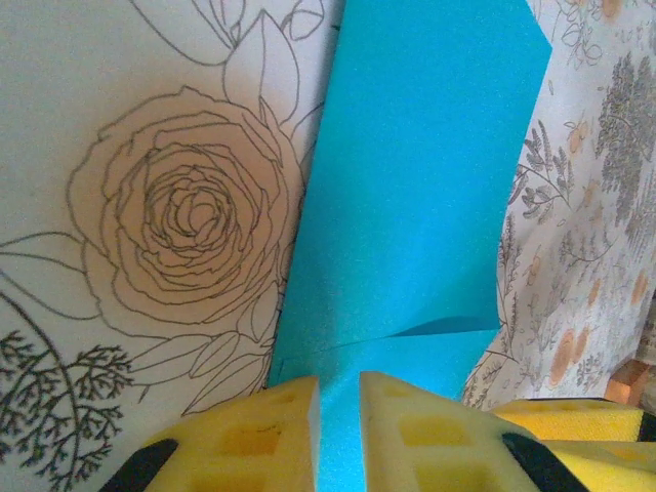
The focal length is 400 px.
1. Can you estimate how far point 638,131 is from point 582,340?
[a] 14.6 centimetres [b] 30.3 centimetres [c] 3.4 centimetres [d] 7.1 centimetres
[a]
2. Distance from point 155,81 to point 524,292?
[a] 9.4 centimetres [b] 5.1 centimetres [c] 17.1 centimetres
[c]
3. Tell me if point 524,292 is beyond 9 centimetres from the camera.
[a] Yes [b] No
[a]
